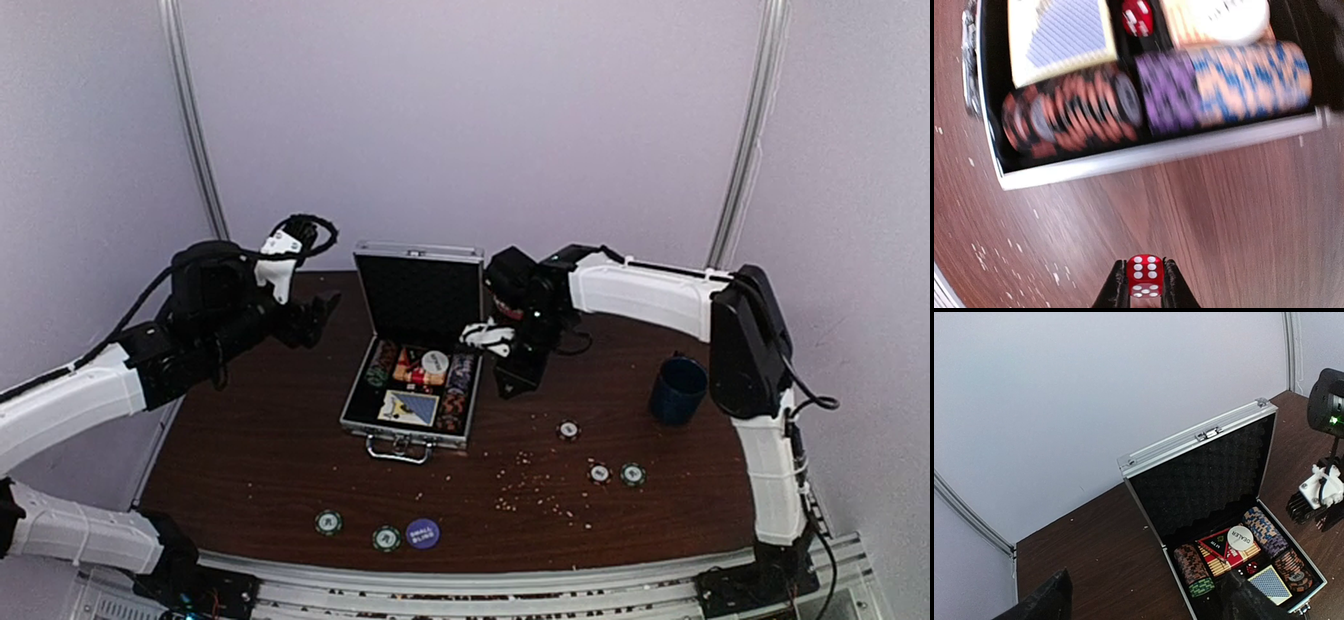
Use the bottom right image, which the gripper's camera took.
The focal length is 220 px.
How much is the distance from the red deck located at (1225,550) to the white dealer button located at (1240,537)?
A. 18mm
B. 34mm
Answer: B
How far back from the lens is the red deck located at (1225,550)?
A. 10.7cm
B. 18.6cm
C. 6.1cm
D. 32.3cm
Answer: D
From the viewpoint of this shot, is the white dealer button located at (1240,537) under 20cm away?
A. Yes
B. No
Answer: B
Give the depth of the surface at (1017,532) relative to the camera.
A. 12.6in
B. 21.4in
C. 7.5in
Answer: B
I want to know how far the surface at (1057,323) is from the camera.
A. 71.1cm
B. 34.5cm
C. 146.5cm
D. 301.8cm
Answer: B
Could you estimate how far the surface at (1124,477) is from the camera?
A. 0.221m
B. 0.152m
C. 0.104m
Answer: A
